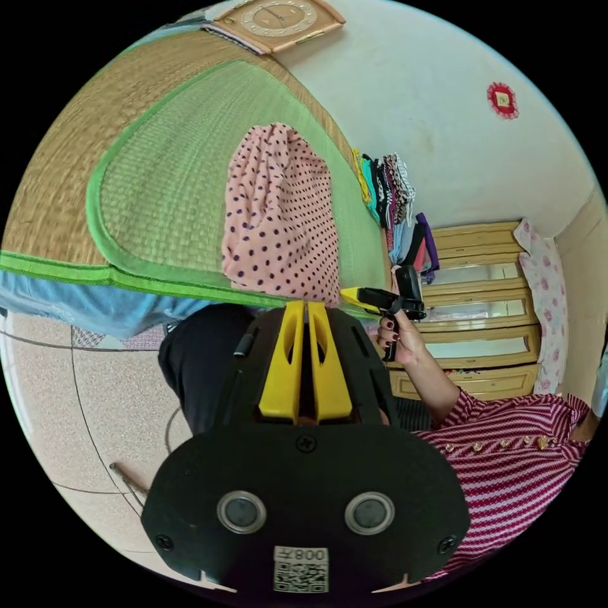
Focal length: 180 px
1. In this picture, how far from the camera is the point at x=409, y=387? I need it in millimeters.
Approximately 1559 millimeters.
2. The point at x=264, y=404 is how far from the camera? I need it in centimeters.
Approximately 6 centimeters.
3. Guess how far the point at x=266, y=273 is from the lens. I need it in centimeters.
Approximately 21 centimeters.
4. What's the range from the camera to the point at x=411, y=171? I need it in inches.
Approximately 37 inches.
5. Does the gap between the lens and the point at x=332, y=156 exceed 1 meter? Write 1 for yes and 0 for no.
0
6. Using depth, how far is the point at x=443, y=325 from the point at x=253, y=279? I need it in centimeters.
Approximately 200 centimeters.
